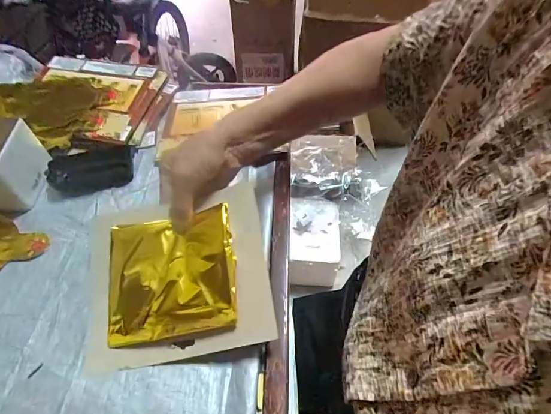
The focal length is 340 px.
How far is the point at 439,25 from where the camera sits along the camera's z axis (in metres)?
0.31

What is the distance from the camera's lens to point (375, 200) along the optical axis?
1.28 meters

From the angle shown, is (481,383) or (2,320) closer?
(481,383)

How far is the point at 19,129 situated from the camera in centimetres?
44.8

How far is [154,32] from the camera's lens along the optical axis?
56.14 inches

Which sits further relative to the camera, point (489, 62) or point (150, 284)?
point (150, 284)

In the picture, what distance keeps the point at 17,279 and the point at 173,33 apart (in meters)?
1.45

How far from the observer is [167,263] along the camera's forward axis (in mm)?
367

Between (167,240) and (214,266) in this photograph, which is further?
(167,240)

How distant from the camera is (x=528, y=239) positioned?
0.19 metres

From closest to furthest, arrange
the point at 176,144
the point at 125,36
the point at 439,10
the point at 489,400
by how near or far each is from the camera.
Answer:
the point at 489,400
the point at 439,10
the point at 176,144
the point at 125,36

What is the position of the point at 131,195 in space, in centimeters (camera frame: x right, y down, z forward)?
(-19.5, -1.5, 46.7)

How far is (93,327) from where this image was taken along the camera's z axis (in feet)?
1.17

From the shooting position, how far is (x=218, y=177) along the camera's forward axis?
0.39 metres

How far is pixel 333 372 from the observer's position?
1.760 ft

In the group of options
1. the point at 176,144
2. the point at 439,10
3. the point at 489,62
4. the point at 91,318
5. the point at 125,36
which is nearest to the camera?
the point at 489,62

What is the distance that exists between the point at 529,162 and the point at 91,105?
22.13 inches

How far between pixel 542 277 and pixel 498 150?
0.282 ft

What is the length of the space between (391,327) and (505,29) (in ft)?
0.77

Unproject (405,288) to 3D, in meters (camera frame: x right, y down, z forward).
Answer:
(0.101, 0.063, 0.267)

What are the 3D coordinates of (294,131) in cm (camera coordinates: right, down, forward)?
(2.2, -8.9, 40.6)

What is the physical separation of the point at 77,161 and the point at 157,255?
22.9 cm

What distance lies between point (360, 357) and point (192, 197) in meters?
0.23
